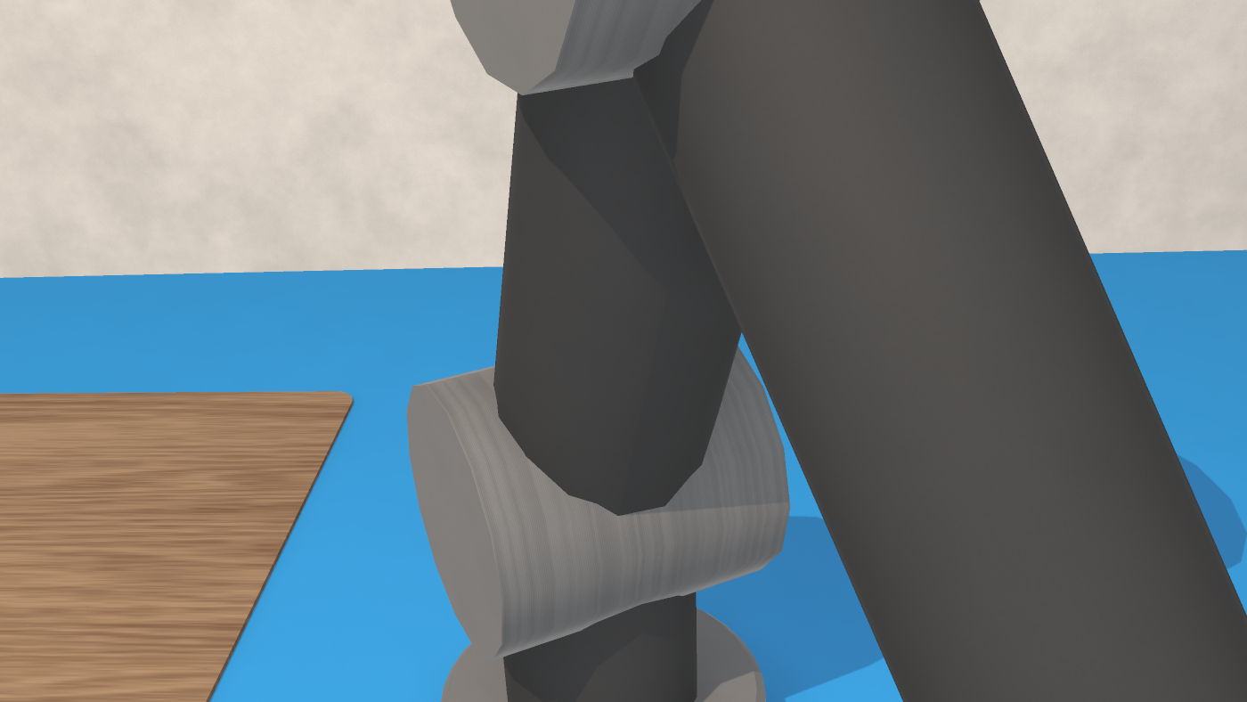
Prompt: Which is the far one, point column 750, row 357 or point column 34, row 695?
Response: point column 750, row 357

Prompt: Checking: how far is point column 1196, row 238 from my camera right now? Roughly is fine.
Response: approx. 1.14m

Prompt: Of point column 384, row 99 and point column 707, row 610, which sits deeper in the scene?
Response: point column 384, row 99

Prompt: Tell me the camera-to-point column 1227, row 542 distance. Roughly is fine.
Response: approx. 0.68m

